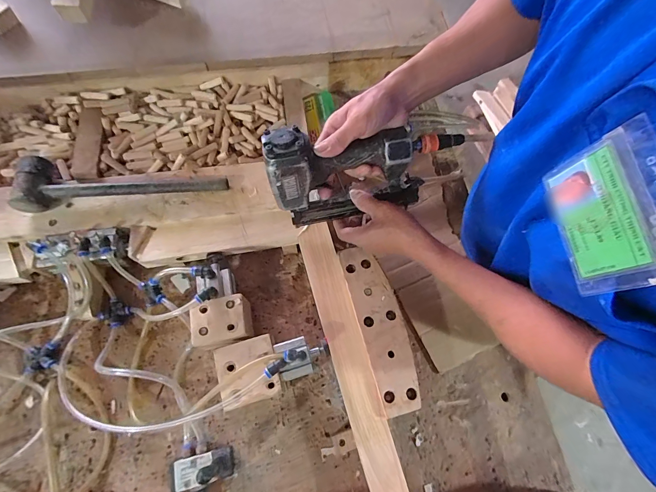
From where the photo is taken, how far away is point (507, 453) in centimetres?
48.3

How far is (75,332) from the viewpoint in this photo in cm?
52.2

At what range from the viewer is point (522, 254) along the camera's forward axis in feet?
1.146

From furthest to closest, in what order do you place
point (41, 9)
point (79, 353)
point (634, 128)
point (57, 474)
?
point (41, 9)
point (79, 353)
point (57, 474)
point (634, 128)

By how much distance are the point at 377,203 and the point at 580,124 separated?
0.852 feet

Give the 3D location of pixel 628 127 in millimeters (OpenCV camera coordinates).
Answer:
(189, -75, 208)

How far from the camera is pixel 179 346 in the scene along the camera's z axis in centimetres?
52.3

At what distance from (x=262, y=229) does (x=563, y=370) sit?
1.448ft

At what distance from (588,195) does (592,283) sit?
64 millimetres

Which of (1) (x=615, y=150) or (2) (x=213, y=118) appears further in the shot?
(2) (x=213, y=118)

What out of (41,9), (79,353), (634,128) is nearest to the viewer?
(634,128)

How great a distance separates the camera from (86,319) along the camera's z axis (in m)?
0.521

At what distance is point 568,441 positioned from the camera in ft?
4.090

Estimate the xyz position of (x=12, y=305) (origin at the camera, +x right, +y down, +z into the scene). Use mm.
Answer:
(-508, 96, 532)

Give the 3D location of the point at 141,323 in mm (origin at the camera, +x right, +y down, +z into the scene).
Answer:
(-308, 128, 544)

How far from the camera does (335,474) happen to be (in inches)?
18.29

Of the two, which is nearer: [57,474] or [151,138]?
[57,474]

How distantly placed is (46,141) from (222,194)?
336 mm

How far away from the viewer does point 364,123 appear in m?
0.408

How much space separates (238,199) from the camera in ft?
1.856

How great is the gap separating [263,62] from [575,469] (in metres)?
1.641

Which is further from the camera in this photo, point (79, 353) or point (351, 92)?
point (351, 92)

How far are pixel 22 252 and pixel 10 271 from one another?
0.109ft
